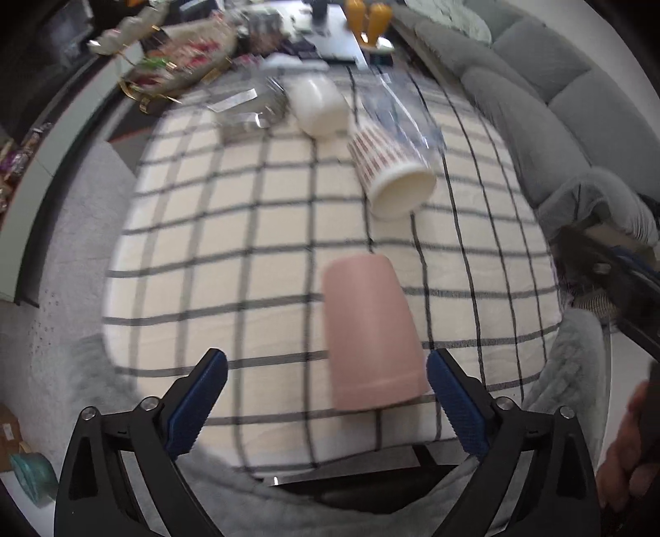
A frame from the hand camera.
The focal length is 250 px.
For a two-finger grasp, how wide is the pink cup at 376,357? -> 6.4 centimetres
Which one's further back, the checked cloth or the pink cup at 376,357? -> The checked cloth
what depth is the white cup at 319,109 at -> 24.1 centimetres
